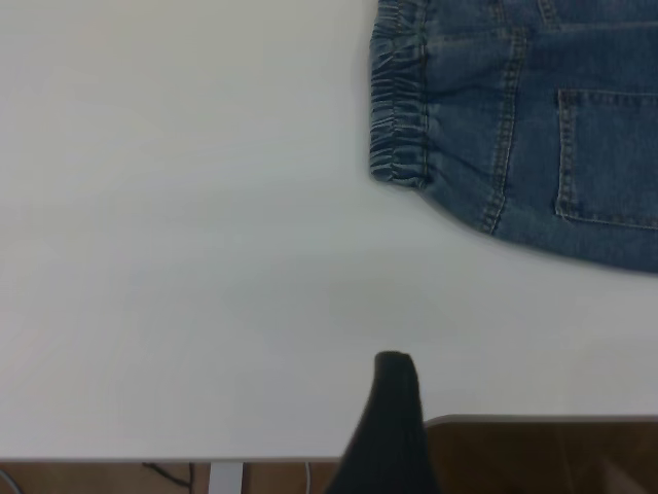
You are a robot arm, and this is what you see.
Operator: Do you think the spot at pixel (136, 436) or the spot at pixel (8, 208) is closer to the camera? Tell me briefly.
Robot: Looks like the spot at pixel (136, 436).
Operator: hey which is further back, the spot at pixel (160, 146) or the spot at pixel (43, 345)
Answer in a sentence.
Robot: I'd go with the spot at pixel (160, 146).
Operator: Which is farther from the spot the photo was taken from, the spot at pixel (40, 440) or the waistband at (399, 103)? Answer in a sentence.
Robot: The waistband at (399, 103) is further.
